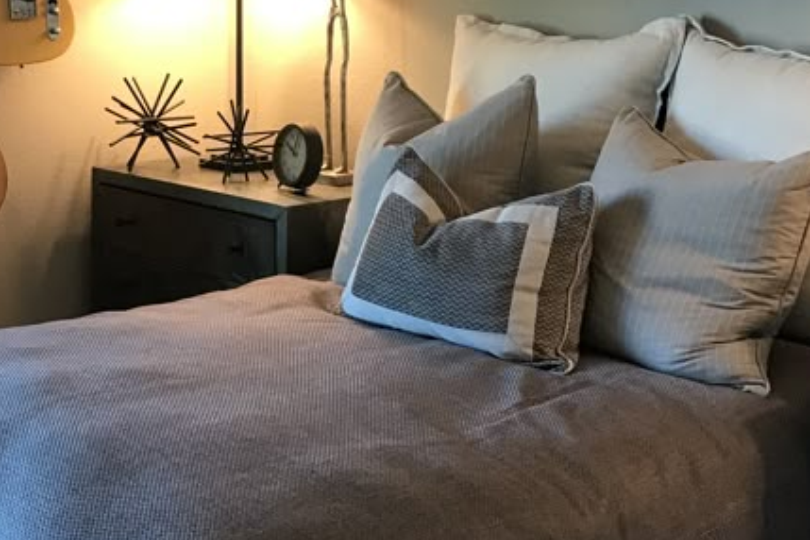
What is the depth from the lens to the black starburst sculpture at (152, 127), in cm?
423.0
